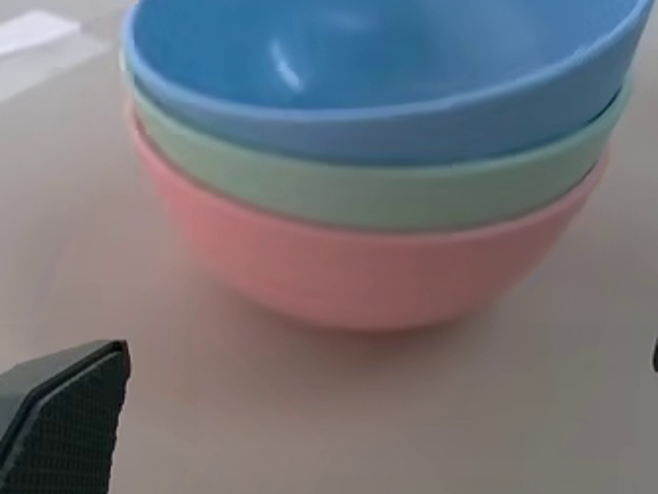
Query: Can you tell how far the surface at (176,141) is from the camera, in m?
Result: Close to 0.192 m.
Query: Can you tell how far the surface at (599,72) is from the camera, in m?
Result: Close to 0.181 m.
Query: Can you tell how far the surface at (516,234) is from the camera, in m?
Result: Close to 0.192 m.
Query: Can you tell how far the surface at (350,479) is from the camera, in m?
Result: Close to 0.206 m.
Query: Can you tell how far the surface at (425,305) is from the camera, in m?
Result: Close to 0.202 m.
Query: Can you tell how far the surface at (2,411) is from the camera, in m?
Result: Close to 0.073 m.
